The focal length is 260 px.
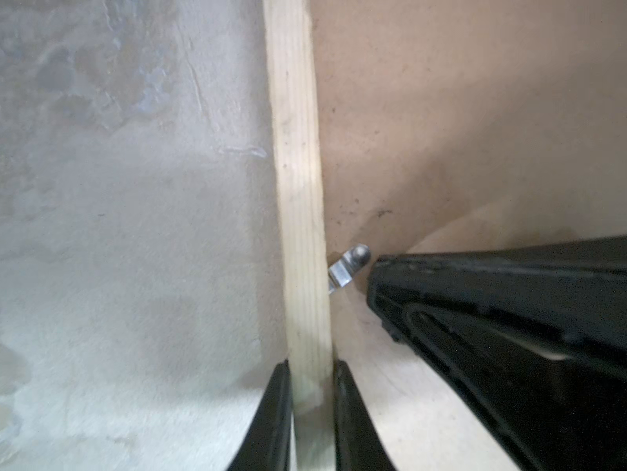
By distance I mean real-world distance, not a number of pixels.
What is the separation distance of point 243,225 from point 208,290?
2.4 cm

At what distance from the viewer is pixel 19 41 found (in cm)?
7.9

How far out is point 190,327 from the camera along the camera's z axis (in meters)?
0.093

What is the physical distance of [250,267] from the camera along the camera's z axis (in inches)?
3.57

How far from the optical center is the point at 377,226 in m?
0.089

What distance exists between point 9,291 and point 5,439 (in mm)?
52

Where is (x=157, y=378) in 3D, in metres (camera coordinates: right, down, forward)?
(-0.055, 0.047, 0.095)

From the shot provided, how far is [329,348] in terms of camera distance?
0.248ft

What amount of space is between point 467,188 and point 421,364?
60 millimetres

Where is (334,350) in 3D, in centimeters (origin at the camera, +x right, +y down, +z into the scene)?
(0.7, 3.5, 8.8)

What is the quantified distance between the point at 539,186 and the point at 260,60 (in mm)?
100

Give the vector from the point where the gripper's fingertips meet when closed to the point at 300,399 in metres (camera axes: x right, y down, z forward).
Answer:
(-0.003, -0.006, -0.022)

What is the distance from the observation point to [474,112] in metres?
0.085

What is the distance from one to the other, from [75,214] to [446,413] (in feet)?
0.477

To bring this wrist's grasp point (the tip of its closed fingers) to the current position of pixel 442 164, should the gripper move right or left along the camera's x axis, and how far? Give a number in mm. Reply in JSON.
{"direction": "right", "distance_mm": 44}

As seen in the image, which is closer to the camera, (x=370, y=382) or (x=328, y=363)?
(x=328, y=363)

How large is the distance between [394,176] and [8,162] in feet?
0.409

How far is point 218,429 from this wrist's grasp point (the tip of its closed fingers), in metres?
0.038

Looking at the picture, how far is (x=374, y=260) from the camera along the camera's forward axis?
0.090m

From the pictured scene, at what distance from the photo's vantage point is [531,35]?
82mm

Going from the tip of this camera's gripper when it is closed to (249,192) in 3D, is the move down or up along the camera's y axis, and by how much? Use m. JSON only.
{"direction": "up", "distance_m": 0.062}

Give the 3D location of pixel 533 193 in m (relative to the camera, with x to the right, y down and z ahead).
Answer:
(0.075, -0.013, 0.089)

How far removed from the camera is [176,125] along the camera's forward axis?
0.084m

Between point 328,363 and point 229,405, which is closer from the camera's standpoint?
point 328,363
